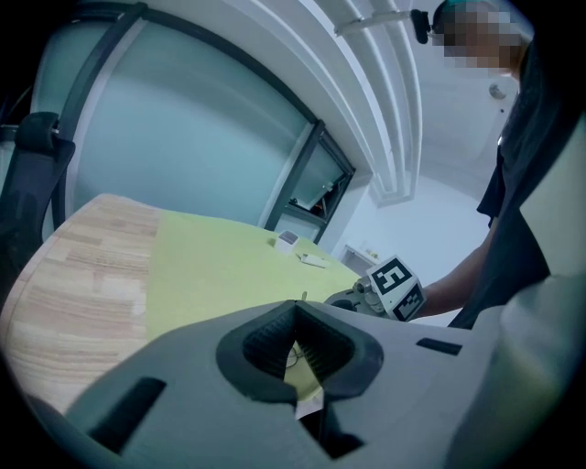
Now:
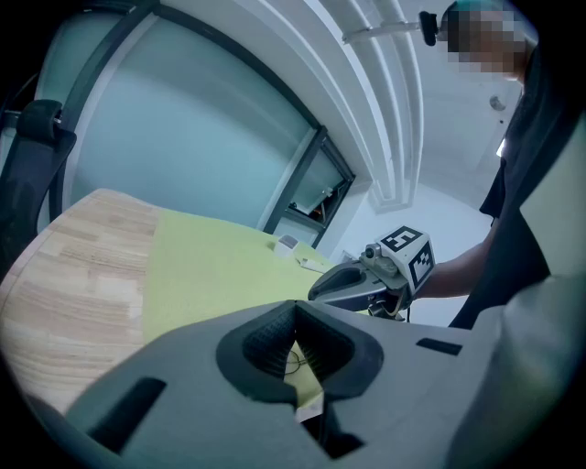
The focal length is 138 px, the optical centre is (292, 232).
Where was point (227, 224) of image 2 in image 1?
[228, 223]
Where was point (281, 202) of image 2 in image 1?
[281, 199]
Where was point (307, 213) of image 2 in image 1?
[308, 209]
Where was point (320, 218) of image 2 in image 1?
[321, 213]
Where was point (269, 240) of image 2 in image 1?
[269, 237]
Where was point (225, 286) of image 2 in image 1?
[226, 283]
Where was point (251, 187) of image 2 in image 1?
[250, 185]
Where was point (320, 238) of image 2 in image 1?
[322, 233]
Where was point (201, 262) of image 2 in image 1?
[203, 261]
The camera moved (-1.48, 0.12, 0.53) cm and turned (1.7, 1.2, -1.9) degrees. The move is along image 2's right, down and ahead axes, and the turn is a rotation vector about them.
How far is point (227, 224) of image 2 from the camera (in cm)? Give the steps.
Match in image 1: (228, 223)
Lens distortion: small
With the camera's turn undone = (228, 223) rotated by (-1.7, -1.2, 1.9) degrees = (225, 225)
Shift in x = 225 - 227 = -2 px, too small to triangulate
Depth by eye ~ 68.8 cm
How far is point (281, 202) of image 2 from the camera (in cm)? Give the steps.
Match in image 1: (281, 199)
Lens distortion: small
With the camera's turn undone = (281, 199) rotated by (-1.7, -1.2, 1.9) degrees = (279, 203)
Shift in x = 279 - 281 = -2 px, too small to triangulate
Depth by eye ~ 120.8 cm
